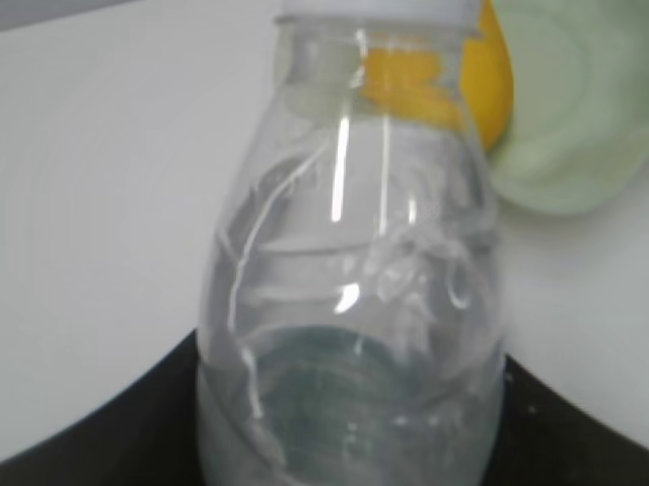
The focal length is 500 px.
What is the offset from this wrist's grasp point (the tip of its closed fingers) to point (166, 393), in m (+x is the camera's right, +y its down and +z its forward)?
(-0.029, -0.003, -0.035)

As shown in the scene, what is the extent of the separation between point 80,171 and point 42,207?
0.103ft

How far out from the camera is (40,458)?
6.7 centimetres

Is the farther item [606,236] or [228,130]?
[228,130]

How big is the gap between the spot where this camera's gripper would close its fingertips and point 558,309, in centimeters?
13.6

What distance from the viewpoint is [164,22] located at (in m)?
0.367

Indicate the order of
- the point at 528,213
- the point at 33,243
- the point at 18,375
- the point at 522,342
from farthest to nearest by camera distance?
the point at 33,243 > the point at 18,375 > the point at 528,213 > the point at 522,342

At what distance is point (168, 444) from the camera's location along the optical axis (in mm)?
81

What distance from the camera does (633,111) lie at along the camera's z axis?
0.229 m

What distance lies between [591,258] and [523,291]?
3.3cm

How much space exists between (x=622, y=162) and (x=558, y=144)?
3.6cm

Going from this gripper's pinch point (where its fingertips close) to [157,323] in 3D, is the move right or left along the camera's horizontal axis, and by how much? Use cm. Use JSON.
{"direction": "left", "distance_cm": 8.8}

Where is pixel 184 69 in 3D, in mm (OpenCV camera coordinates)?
(-95, -106, 341)

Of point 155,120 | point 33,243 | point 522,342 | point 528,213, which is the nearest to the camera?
point 522,342

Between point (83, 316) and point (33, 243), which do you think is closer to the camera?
point (83, 316)

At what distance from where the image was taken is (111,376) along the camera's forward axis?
24.9 cm

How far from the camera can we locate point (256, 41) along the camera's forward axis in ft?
1.104

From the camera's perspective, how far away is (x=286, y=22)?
33.6 cm

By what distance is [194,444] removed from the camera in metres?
0.095

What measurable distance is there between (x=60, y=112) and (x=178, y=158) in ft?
0.366

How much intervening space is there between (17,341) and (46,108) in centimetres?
17.2

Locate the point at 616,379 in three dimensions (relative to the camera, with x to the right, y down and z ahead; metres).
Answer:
(0.115, 0.061, 0.198)

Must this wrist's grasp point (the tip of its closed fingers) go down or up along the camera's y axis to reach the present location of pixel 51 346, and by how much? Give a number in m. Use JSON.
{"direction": "down", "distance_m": 0.032}

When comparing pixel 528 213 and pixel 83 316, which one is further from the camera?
pixel 83 316

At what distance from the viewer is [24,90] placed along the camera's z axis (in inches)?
14.62

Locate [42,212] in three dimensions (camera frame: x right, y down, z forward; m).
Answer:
(-0.174, -0.008, 0.311)

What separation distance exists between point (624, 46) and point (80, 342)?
0.317 metres
